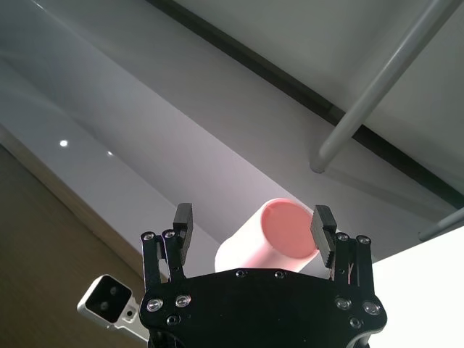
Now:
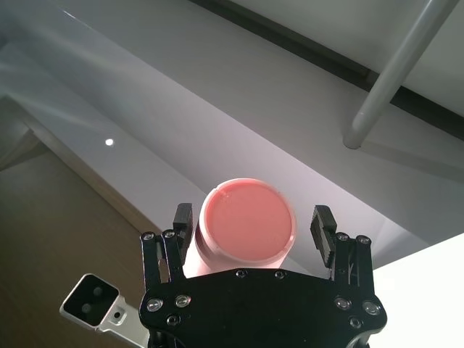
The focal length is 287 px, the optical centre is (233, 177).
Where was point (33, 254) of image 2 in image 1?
out of view
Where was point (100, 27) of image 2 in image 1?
[82, 31]
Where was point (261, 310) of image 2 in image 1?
on the gripper
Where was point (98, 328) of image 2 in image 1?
[114, 325]
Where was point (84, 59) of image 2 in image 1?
[57, 58]
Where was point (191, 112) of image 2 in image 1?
[171, 125]
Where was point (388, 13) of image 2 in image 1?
[352, 61]
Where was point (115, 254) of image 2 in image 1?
[72, 262]
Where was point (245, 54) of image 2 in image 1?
[225, 77]
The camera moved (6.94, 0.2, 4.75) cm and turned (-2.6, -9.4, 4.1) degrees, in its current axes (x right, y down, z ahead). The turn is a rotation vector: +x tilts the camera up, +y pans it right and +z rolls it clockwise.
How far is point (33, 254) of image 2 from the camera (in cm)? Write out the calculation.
In image 1: out of view, so can't triangulate
Depth by eye ≈ 115.9 cm
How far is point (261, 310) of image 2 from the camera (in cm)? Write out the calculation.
In image 1: it moves with the camera, so can't triangulate
Depth by eye ≈ 10.3 cm
